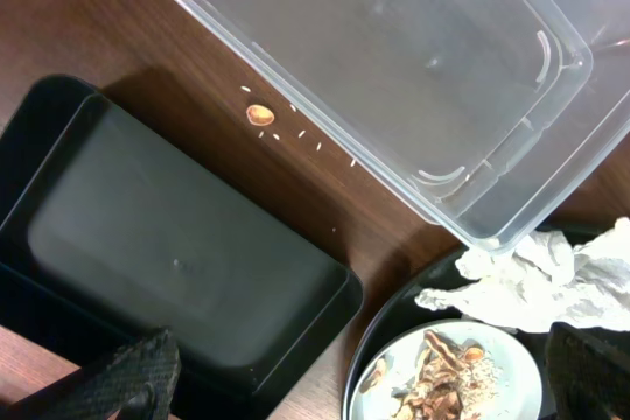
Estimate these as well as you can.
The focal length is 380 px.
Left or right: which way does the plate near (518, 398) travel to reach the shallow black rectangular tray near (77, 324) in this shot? left
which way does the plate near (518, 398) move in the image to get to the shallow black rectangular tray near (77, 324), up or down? up
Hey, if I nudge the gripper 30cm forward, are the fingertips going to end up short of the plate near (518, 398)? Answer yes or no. No.
